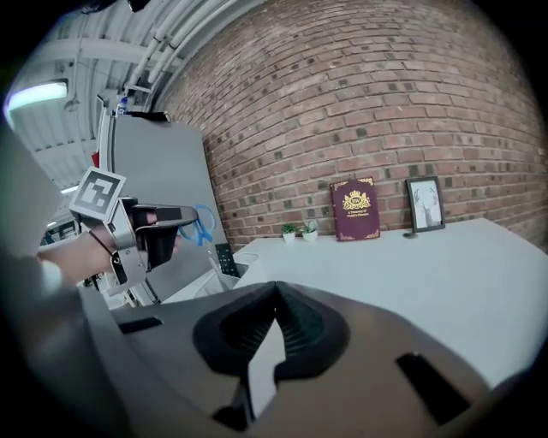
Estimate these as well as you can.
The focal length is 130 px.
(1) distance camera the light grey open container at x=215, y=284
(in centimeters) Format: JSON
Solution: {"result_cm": 26.7}
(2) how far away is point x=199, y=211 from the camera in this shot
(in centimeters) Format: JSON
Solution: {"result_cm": 63.4}
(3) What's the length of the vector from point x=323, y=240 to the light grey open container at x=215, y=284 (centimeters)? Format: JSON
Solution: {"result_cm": 42.7}
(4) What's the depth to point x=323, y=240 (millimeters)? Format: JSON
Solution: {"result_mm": 521}
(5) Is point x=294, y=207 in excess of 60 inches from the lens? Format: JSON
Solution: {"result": false}
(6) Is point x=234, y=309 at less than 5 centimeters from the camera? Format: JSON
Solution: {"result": false}
